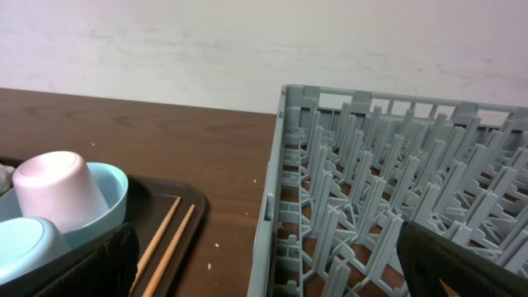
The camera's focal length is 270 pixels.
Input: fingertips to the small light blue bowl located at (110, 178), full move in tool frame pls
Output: Left 17.6 cm, down 9.1 cm and forward 19.3 cm
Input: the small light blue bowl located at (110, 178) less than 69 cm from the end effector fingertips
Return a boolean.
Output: True
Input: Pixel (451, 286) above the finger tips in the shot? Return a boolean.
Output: False
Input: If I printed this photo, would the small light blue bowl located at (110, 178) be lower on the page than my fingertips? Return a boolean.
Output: False
